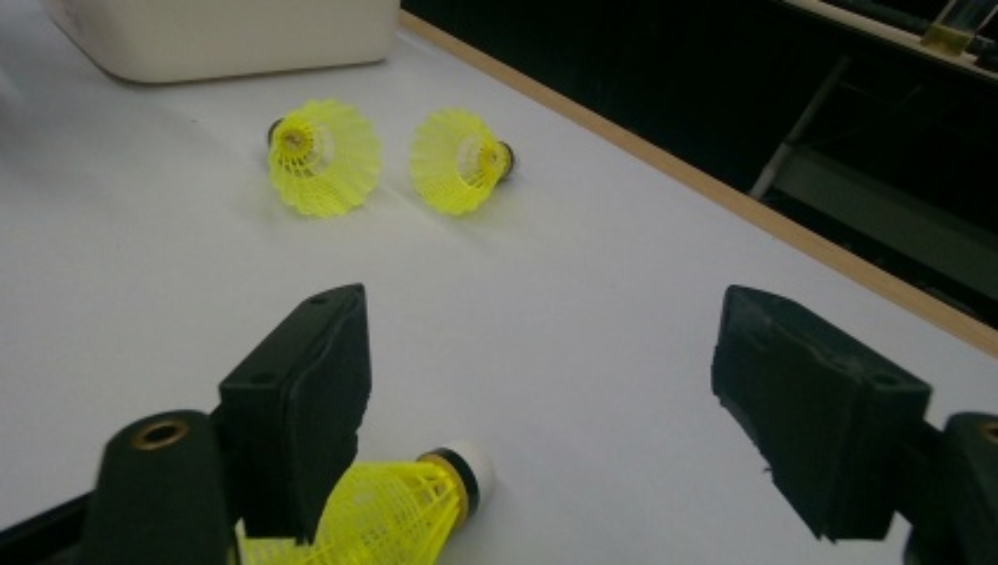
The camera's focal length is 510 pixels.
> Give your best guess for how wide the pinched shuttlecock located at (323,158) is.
Width-wise, the pinched shuttlecock located at (323,158) comes in at 0.061 meters.
